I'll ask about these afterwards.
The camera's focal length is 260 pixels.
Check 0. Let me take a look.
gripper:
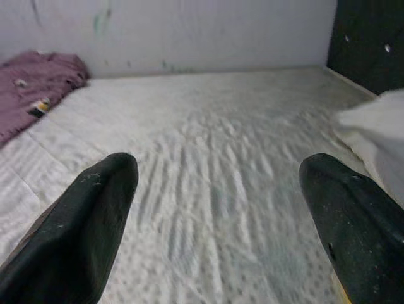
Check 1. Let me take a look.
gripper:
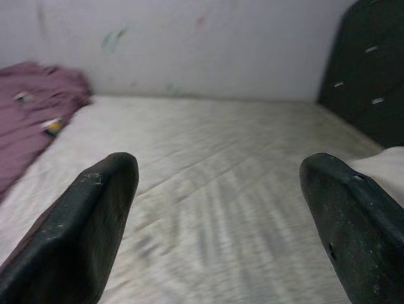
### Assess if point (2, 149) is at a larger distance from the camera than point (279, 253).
yep

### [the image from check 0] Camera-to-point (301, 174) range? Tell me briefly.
Point (301, 174) lies at roughly 10.2cm from the camera.

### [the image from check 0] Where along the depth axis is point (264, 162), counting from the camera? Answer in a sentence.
Relative to the camera, point (264, 162) sits at a depth of 60.5cm.

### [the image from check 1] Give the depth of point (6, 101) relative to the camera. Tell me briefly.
The z-distance from the camera to point (6, 101) is 99.0cm.

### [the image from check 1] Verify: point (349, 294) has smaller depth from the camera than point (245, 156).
yep

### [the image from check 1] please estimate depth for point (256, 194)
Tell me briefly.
The depth at point (256, 194) is 69.3cm.

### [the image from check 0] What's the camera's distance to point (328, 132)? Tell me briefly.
Along the camera's viewing axis, point (328, 132) is 71.4cm out.

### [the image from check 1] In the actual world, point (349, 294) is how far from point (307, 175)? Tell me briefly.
As the crow flies, point (349, 294) to point (307, 175) is 4.0cm.

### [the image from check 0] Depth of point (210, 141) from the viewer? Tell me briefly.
The distance from the camera to point (210, 141) is 70.2cm.

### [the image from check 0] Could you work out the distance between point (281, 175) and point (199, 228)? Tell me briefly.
Straight-line distance, point (281, 175) to point (199, 228): 22.9cm.

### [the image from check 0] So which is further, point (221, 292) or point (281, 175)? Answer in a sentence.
Between point (221, 292) and point (281, 175), the more distant from the lens is point (281, 175).

